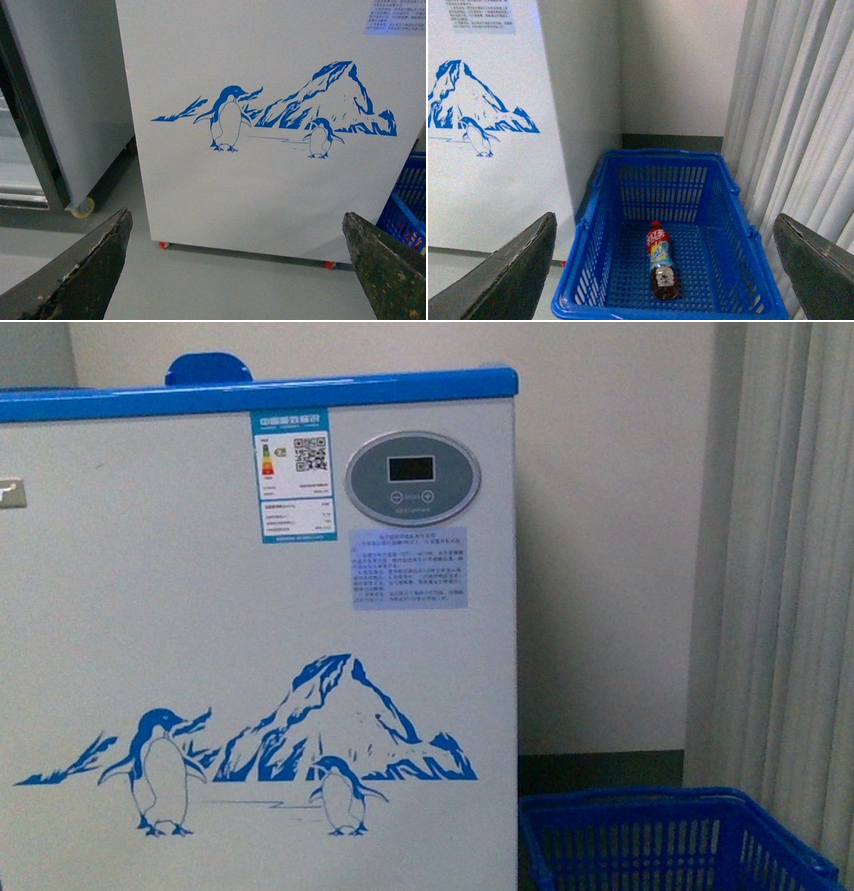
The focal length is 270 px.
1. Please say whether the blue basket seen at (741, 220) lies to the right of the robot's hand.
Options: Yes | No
Yes
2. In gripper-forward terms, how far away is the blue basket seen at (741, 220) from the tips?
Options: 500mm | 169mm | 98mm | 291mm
291mm
